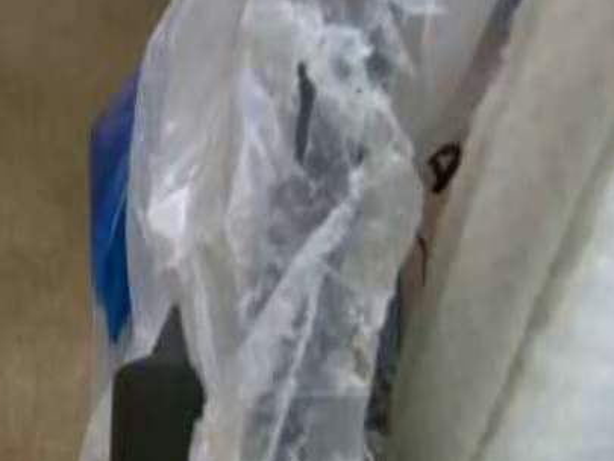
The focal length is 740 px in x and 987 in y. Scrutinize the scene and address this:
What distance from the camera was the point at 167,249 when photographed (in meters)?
0.113

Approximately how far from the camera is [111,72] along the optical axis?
3.059ft

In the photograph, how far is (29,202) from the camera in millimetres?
734

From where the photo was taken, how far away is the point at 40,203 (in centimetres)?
73.8

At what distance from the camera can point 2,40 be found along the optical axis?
2.855 ft

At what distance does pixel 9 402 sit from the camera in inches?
23.08

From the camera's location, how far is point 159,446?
0.103 m

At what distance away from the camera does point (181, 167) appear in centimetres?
11.5

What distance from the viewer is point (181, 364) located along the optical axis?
10.8 cm
